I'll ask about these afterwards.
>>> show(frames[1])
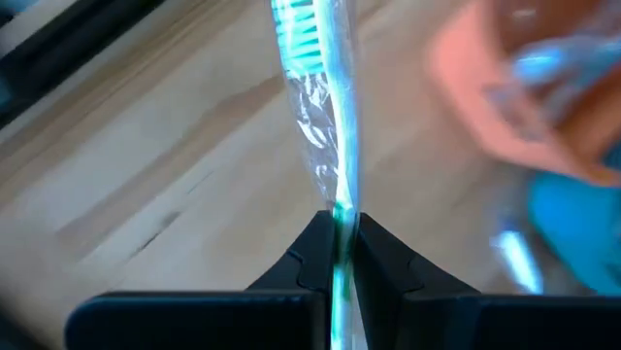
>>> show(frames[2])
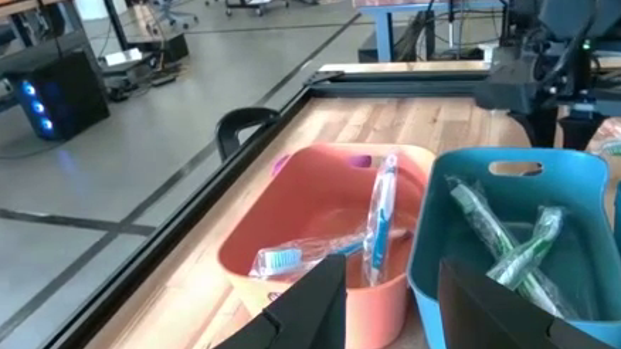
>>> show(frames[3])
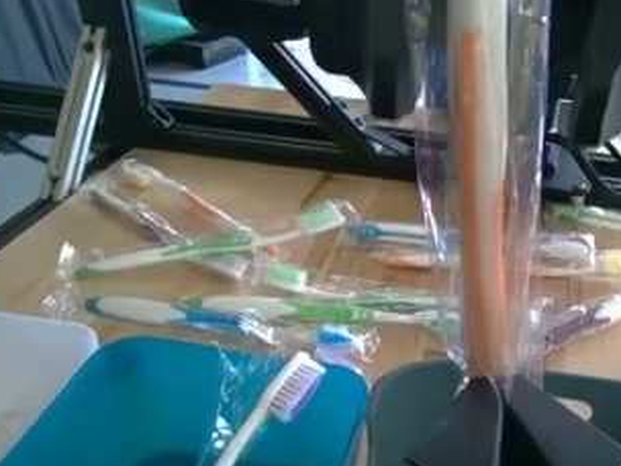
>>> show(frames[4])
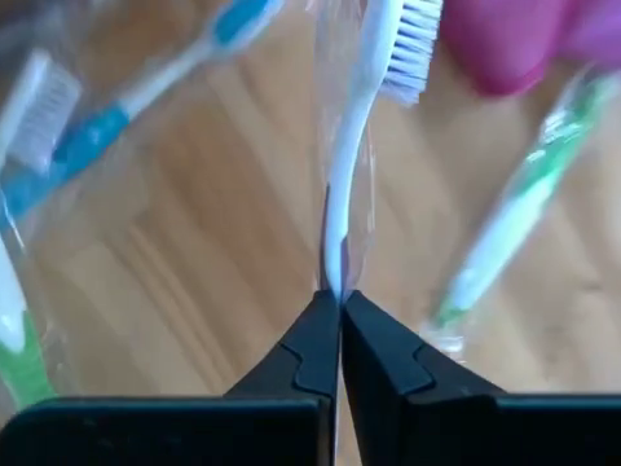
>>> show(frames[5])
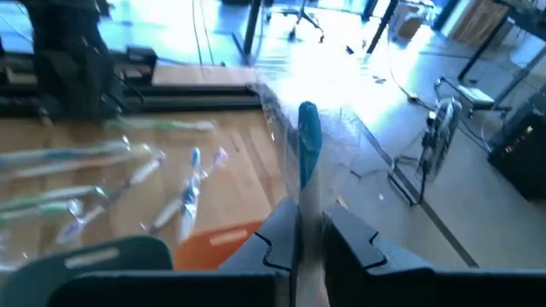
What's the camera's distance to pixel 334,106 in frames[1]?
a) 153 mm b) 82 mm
b
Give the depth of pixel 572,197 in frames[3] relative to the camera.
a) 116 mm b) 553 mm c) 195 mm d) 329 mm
b
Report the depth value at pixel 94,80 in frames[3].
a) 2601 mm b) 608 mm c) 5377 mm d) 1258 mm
b
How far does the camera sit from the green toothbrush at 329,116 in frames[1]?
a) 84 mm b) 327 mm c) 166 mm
a
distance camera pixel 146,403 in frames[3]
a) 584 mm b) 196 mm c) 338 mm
c
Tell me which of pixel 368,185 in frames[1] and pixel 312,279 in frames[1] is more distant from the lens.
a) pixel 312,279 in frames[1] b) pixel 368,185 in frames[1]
b
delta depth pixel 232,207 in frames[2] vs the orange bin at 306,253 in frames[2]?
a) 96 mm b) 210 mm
b
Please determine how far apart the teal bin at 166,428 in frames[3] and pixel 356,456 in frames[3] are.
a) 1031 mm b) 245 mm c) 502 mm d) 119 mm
d
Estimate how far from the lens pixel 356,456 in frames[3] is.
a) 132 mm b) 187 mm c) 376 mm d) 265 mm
d
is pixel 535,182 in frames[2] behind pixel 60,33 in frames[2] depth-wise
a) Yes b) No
b
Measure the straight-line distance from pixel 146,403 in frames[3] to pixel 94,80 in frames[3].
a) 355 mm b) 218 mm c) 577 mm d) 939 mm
a
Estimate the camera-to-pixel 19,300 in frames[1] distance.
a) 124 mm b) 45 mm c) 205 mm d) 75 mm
c
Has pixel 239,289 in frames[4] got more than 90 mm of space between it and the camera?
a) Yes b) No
a
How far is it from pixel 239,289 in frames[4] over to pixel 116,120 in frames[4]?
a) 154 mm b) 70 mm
b
